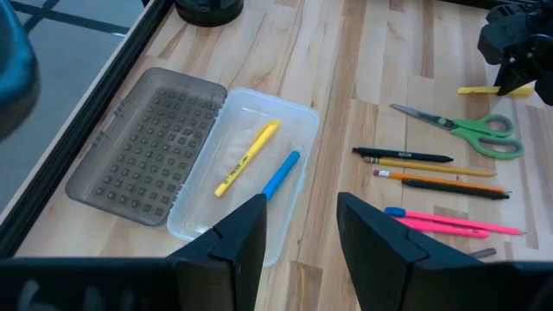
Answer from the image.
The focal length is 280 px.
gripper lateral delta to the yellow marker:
left by 54 millimeters
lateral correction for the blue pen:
left by 7 millimeters
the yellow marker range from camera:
380 millimeters
